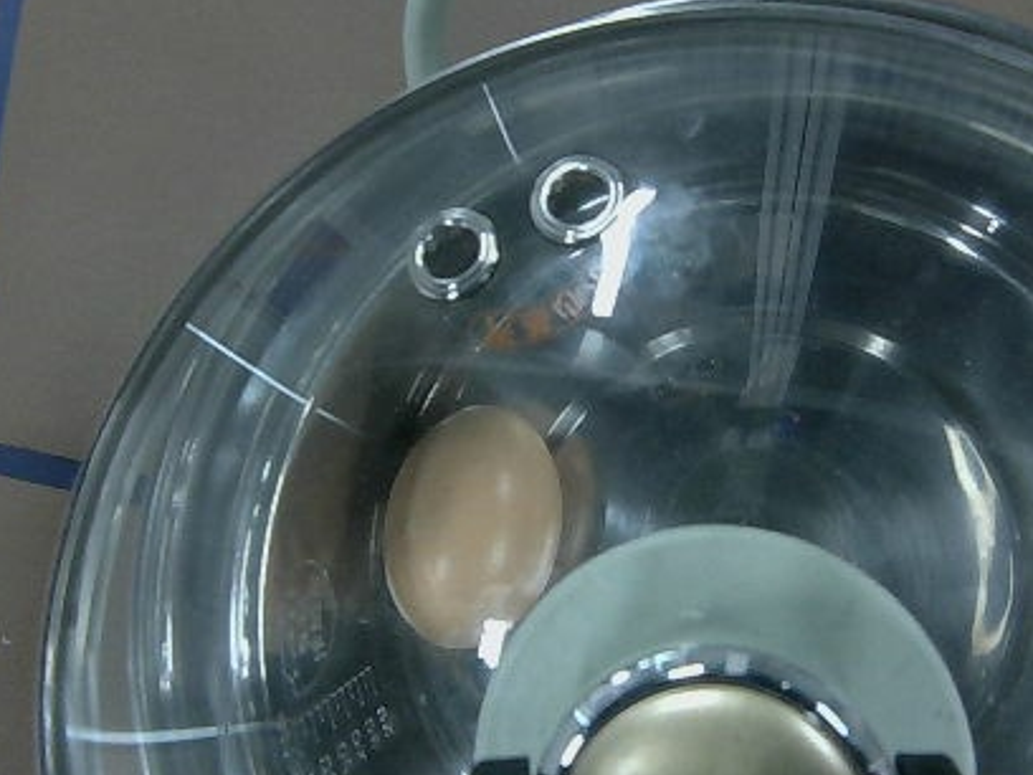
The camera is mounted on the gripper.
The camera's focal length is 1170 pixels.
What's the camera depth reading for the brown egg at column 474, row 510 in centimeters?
Its depth is about 26.5 cm.
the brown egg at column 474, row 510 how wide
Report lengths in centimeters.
Something like 4.1 cm.
